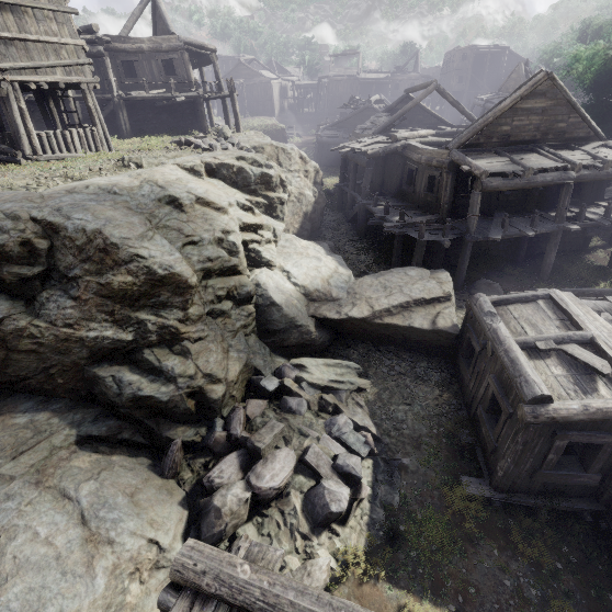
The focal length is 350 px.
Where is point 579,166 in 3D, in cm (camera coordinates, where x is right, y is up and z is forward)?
(1184, 612, 1541)

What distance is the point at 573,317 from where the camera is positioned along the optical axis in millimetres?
9886

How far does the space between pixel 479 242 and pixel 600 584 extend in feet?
47.9

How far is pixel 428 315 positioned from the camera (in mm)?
12579

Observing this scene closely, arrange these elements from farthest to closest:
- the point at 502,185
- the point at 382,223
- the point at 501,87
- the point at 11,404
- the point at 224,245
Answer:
the point at 501,87 > the point at 382,223 > the point at 502,185 > the point at 224,245 > the point at 11,404

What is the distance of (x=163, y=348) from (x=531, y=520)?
960cm

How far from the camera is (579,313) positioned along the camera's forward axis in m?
9.98

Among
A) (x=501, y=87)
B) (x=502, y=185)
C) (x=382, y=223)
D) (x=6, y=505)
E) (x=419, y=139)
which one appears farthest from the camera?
(x=501, y=87)

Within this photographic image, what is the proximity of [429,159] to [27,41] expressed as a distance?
17514 millimetres

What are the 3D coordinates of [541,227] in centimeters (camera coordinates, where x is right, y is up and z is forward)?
(1072, 364, 1631)

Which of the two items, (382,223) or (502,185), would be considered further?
(382,223)

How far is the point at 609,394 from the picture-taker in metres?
7.85

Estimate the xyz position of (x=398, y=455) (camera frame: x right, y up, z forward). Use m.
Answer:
(2.50, -4.04, 9.89)

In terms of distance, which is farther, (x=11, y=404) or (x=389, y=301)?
(x=389, y=301)

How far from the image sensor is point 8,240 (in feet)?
24.0

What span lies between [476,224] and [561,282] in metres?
5.82

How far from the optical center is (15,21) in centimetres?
1151

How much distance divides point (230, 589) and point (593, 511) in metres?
9.10

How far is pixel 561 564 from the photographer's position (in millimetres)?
7936

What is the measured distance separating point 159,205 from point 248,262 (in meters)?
3.95

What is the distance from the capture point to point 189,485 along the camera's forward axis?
8437mm

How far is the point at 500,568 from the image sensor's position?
7845 mm

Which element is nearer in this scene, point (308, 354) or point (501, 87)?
point (308, 354)
